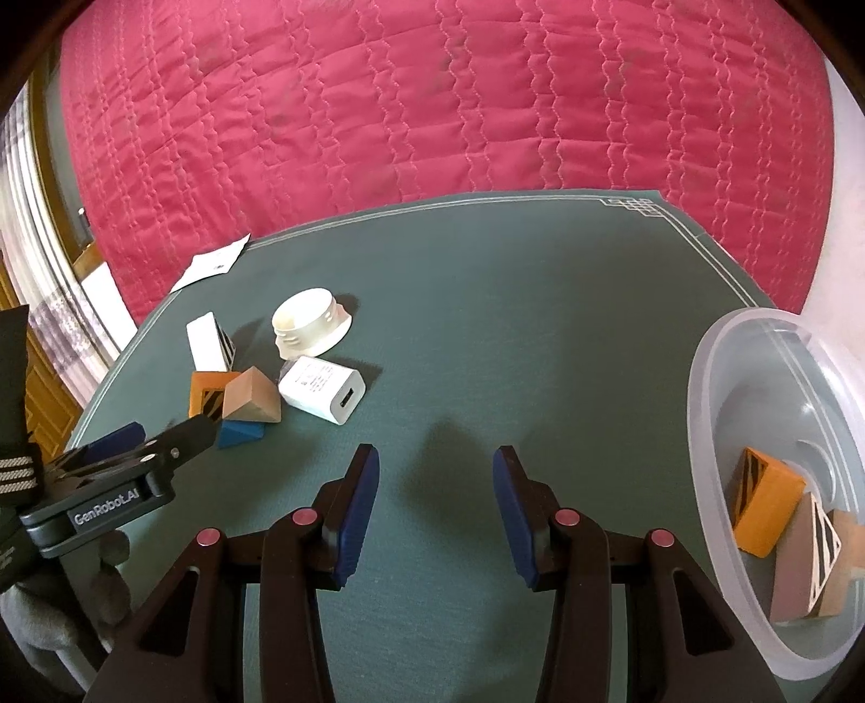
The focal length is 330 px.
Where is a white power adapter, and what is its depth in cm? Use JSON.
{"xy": [323, 389], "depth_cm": 17.4}
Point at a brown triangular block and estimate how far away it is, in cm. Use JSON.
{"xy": [253, 399], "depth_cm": 17.4}
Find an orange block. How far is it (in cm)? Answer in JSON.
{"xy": [208, 384], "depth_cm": 19.1}
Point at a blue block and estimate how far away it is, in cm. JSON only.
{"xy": [232, 433], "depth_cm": 17.6}
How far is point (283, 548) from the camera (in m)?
0.062
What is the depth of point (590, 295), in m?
0.224
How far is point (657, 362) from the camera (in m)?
0.171
